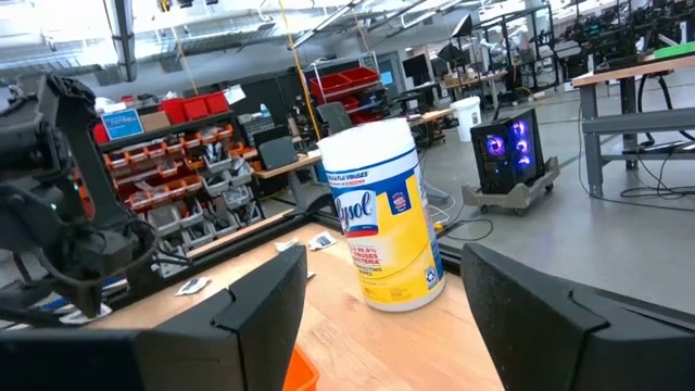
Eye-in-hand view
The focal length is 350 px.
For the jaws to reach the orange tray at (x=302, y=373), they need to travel 5 centimetres to the left, 18 centimetres down and 12 centimetres forward.
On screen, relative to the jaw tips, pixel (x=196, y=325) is lower.
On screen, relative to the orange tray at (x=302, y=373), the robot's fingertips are higher.
